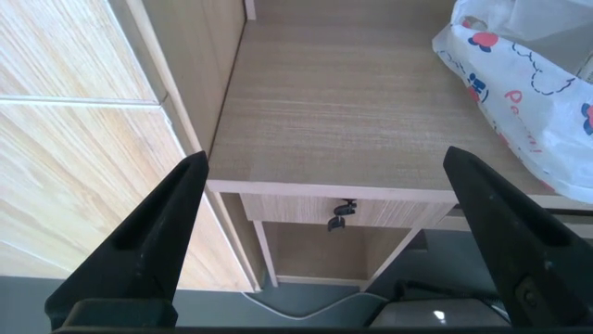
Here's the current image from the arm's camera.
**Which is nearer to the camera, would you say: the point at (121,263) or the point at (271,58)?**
The point at (121,263)

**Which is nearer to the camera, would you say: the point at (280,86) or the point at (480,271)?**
The point at (280,86)

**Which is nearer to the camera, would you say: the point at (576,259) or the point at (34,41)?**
The point at (576,259)

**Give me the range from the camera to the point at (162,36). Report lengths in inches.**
9.1 in

